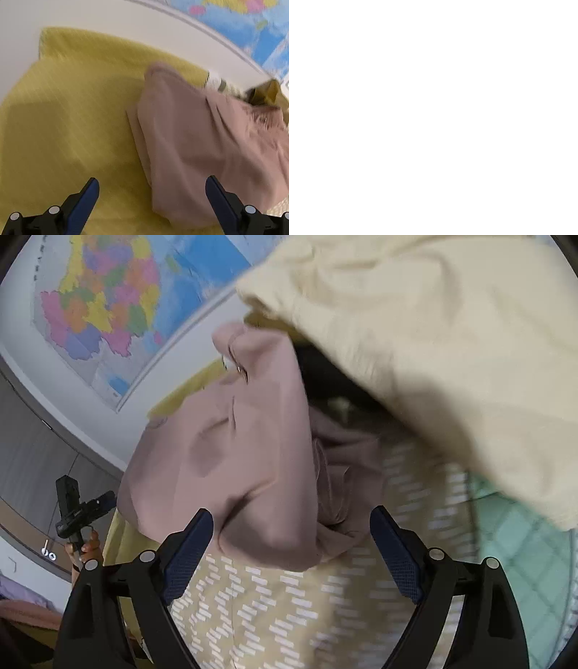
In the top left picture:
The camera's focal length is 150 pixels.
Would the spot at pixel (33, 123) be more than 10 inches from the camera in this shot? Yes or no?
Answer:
no
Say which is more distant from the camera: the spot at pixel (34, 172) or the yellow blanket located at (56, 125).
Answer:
the yellow blanket located at (56, 125)
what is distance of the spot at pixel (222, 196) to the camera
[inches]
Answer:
approximately 3 inches
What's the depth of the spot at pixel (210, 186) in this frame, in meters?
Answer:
approximately 0.09 meters
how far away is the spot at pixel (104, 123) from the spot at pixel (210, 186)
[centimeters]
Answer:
approximately 15 centimeters
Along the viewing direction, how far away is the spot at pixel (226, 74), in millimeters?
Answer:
approximately 416 millimeters
